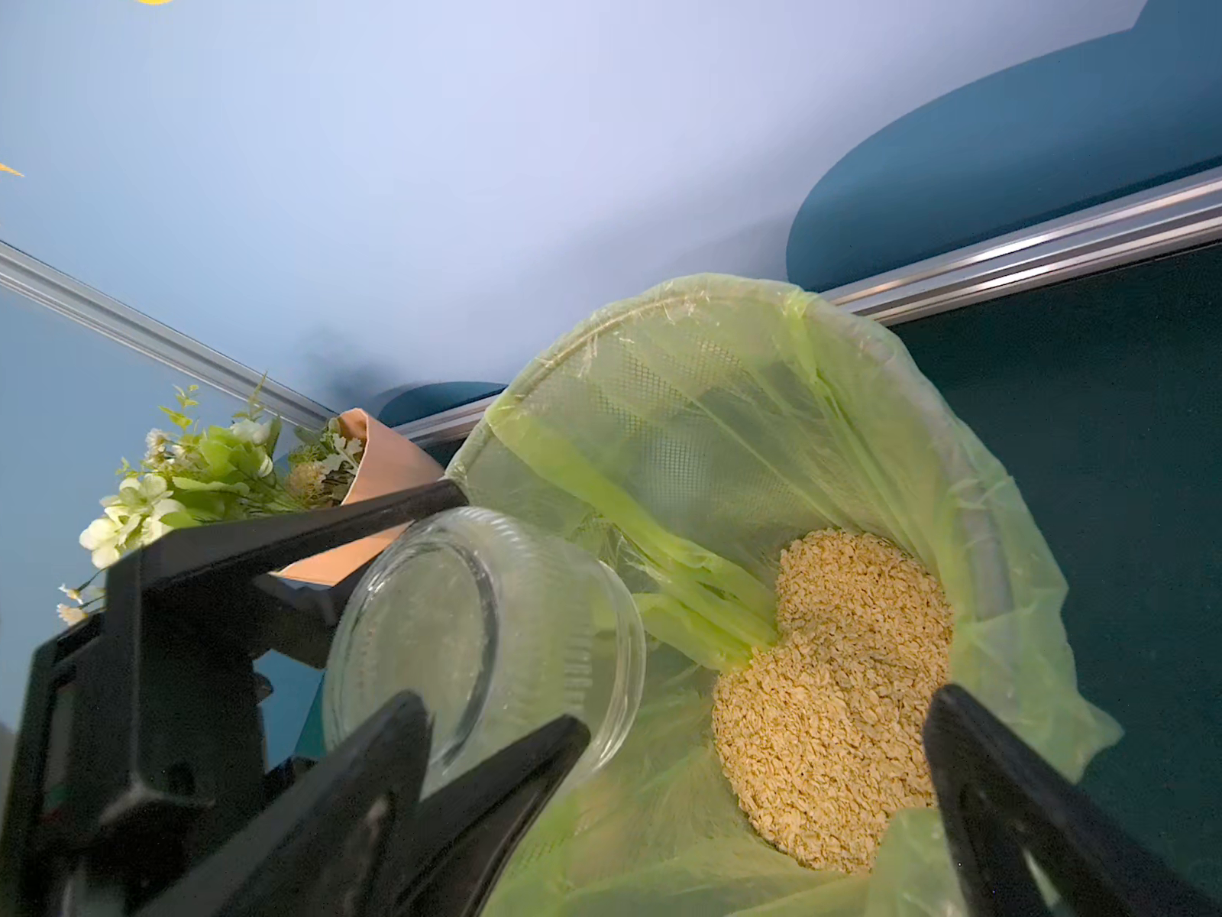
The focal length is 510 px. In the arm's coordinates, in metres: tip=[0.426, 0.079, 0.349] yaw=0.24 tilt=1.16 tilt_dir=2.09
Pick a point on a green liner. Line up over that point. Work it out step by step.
Green liner: at (722, 399)
Where the gripper would land: (945, 795)
Error right in the image ~ -0.035 m
Error up in the image ~ 0.163 m
Image right, in the arm's axes = (cos(yaw), sin(yaw)) = (cos(0.24), sin(0.24)) = (0.971, 0.238)
Image up, in the arm's axes = (-sin(yaw), cos(yaw)) = (-0.238, 0.971)
Move = error right * image right + error up * image up = -0.035 * (0.971, 0.238) + 0.163 * (-0.238, 0.971) = (-0.073, 0.150) m
Target = tip + move = (0.426, 0.079) + (-0.073, 0.150) = (0.353, 0.229) m
Distance to move = sqrt((-0.073)**2 + 0.150**2) = 0.167 m
Lined up before moving (within 0.02 m)? 0.167 >= 0.02, so no
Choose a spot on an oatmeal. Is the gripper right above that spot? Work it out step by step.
Oatmeal: at (833, 698)
Where the gripper would land: (945, 795)
Error right in the image ~ -0.050 m
Error up in the image ~ 0.051 m
Image right, in the arm's axes = (cos(yaw), sin(yaw)) = (cos(0.24), sin(0.24)) = (0.971, 0.238)
Image up, in the arm's axes = (-sin(yaw), cos(yaw)) = (-0.238, 0.971)
Move = error right * image right + error up * image up = -0.050 * (0.971, 0.238) + 0.051 * (-0.238, 0.971) = (-0.061, 0.038) m
Target = tip + move = (0.426, 0.079) + (-0.061, 0.038) = (0.365, 0.117) m
Distance to move = sqrt((-0.061)**2 + 0.038**2) = 0.072 m
Lined up (within 0.02 m)? 0.072 >= 0.02, so no
